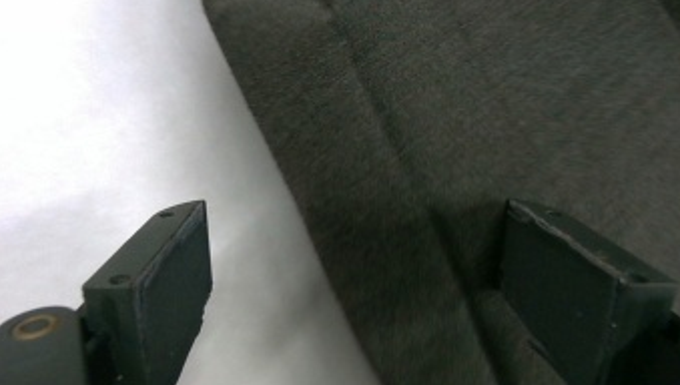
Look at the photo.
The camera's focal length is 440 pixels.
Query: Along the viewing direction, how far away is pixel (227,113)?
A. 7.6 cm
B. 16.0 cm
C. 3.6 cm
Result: B
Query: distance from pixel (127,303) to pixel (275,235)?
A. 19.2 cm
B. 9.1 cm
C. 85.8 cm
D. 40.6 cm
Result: B
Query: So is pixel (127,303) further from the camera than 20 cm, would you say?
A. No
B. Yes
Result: A
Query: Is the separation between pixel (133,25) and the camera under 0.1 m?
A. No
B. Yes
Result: A
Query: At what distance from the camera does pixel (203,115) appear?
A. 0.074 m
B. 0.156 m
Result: B
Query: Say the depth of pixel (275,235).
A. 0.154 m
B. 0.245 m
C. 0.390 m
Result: A
